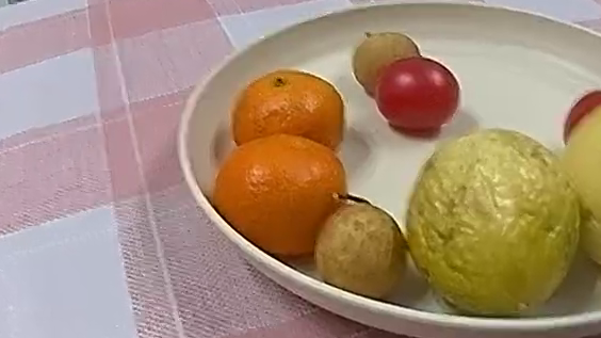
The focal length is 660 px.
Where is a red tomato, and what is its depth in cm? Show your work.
Location: (417, 93)
Edges: (375, 95), (458, 95)
Span in the image = 458 - 375 = 83 px
True span: about 3.1 cm
Depth = focal length * true span / span in the image = 660 * 3.1 / 83 = 24.7 cm
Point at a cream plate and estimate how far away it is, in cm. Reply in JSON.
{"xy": [523, 68], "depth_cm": 27.5}
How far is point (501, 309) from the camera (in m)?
0.15
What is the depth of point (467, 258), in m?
0.15
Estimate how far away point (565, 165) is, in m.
0.17
